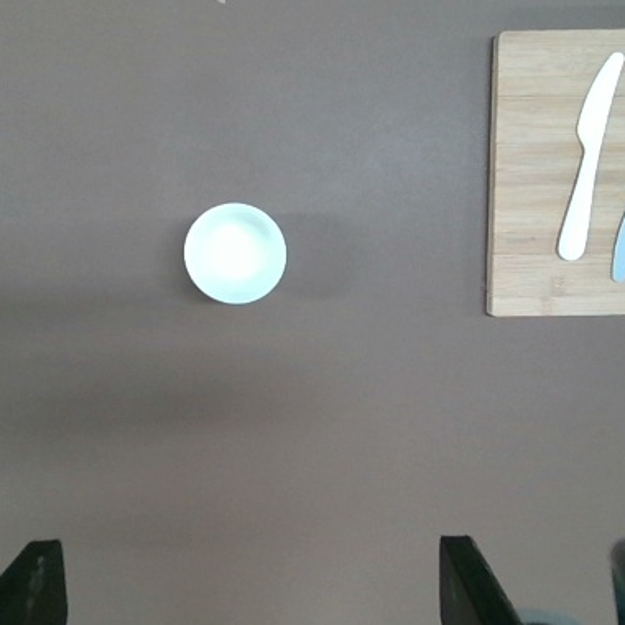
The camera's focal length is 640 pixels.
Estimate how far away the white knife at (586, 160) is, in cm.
52.4
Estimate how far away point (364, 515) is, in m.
0.597
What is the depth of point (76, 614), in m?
0.611
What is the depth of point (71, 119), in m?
0.543
